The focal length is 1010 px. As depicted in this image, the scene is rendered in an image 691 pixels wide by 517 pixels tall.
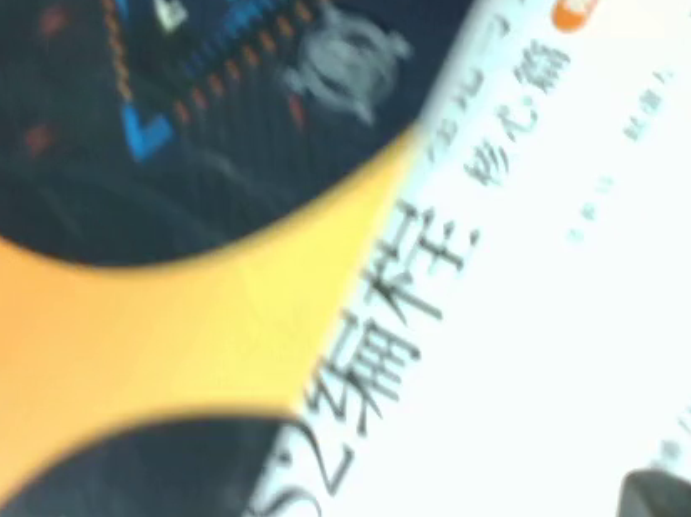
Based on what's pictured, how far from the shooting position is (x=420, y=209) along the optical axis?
6.71 inches

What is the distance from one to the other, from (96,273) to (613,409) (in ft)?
0.302

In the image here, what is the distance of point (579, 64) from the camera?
16.3cm

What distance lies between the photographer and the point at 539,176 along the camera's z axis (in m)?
0.166

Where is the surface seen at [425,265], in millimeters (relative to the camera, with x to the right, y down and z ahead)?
(13, 1, 171)

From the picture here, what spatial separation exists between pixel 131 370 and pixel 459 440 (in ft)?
0.197

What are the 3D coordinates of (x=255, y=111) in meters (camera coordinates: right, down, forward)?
(-0.015, -0.025, 0.173)

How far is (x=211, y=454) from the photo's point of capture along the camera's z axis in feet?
0.598

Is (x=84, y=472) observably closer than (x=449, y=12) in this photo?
No

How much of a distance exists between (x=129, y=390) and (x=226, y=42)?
65mm

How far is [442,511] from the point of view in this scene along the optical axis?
0.175 metres

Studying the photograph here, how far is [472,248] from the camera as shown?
169 millimetres

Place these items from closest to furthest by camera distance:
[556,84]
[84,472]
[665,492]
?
[665,492]
[556,84]
[84,472]

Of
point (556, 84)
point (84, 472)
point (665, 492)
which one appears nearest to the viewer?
point (665, 492)

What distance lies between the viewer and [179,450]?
18.3 centimetres

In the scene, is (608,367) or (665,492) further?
(608,367)

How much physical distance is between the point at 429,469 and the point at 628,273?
47 mm

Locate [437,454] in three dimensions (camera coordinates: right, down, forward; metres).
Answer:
(0.016, 0.034, 0.175)

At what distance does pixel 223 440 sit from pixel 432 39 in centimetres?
7.9

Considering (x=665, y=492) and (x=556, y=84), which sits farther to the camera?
(x=556, y=84)

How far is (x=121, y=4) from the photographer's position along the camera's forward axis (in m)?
0.174

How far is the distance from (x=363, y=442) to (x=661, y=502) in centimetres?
7.6

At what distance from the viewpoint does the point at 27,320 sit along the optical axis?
0.185 meters
